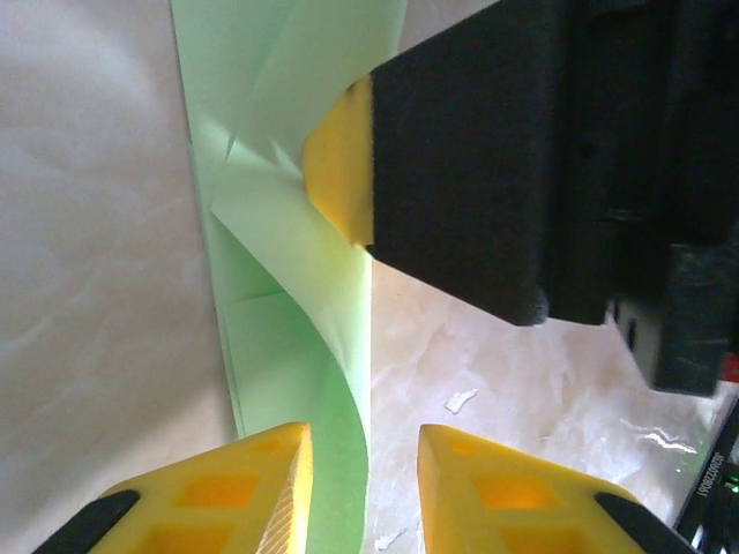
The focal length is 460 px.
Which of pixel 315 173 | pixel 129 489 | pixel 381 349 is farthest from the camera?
pixel 381 349

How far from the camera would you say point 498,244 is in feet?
0.27

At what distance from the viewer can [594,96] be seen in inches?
3.04

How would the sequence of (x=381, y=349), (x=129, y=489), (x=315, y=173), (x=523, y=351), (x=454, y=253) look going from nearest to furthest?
(x=129, y=489), (x=454, y=253), (x=315, y=173), (x=381, y=349), (x=523, y=351)

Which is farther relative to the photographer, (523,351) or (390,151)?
(523,351)

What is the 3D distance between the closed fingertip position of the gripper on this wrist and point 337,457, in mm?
44

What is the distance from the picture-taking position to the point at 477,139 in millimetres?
79

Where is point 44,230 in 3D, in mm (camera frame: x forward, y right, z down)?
(91, -64, -10)

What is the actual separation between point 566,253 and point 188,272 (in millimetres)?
83

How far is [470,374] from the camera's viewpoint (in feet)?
0.56

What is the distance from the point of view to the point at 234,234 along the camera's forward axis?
0.374 ft

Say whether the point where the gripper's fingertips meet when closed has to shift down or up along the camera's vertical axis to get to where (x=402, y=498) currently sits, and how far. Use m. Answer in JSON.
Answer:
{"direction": "down", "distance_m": 0.039}

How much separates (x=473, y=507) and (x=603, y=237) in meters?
0.05

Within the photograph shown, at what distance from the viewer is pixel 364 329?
5.43 inches

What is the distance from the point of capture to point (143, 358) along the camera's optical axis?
0.10 meters

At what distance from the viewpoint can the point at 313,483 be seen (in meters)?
0.13

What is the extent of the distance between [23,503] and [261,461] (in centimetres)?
5.6

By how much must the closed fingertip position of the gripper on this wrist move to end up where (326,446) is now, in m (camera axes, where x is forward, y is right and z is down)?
(0.037, -0.011, 0.014)

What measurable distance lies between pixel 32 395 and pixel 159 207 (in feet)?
0.15

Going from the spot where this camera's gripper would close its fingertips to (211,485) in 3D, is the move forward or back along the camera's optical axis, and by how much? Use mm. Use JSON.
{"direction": "back", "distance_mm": 22}

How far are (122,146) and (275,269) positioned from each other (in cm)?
4.5

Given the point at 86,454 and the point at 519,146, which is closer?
the point at 519,146

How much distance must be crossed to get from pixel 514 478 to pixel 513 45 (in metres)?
0.07

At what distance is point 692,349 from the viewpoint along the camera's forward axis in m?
0.07

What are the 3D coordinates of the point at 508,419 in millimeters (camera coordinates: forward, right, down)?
(187, 61, 57)

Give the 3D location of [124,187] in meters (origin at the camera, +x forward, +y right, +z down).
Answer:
(0.099, -0.052, -0.021)
